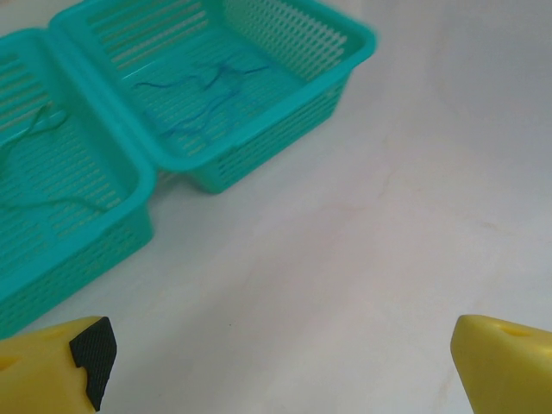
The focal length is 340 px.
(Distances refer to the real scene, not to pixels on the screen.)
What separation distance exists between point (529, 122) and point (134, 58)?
21.32 inches

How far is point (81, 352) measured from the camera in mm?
82

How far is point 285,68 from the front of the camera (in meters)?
0.473

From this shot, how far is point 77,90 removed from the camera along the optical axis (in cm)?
36.4

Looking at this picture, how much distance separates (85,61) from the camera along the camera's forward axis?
0.372 m

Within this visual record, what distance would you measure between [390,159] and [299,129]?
0.362ft

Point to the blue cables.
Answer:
(210,84)

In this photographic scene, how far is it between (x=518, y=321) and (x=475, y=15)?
1.530ft

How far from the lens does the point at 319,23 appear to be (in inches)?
15.38

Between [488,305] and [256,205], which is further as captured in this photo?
[256,205]

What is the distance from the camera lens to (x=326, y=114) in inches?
16.32

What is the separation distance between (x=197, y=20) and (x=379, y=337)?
521mm

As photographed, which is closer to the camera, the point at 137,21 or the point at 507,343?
the point at 507,343

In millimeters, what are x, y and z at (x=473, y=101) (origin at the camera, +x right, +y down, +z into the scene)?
(251, -134, 427)

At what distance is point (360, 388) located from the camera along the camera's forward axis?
276mm

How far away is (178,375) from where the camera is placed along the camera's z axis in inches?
11.60

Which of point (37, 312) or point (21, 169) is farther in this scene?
point (21, 169)

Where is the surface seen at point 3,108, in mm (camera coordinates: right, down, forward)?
(-365, -131, 449)
